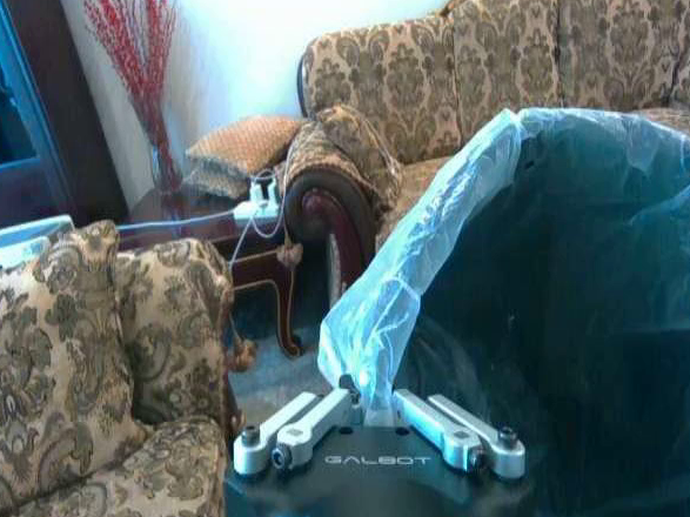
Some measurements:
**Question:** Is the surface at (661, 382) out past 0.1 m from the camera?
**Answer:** Yes

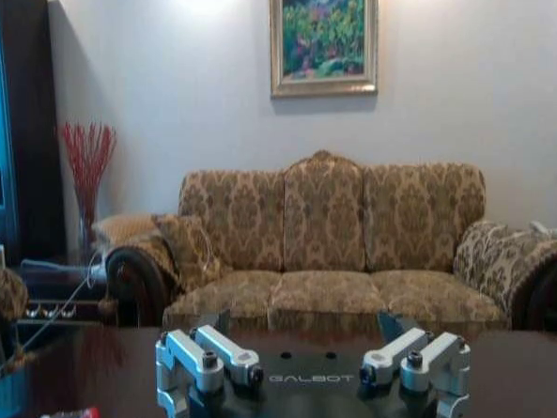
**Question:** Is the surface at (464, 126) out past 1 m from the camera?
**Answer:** Yes

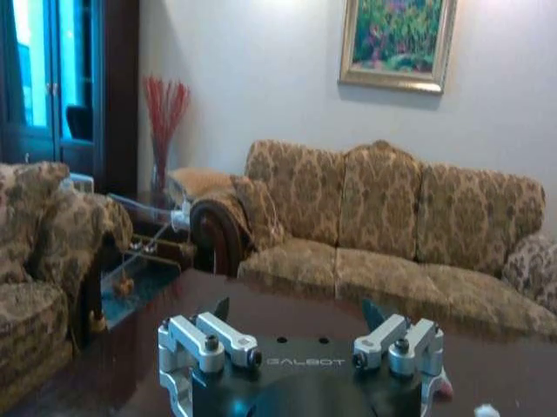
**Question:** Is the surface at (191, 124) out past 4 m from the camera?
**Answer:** No

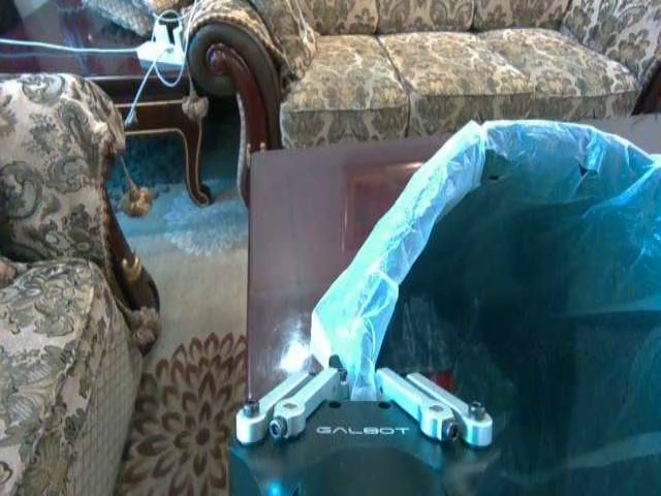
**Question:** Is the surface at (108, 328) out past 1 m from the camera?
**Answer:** No

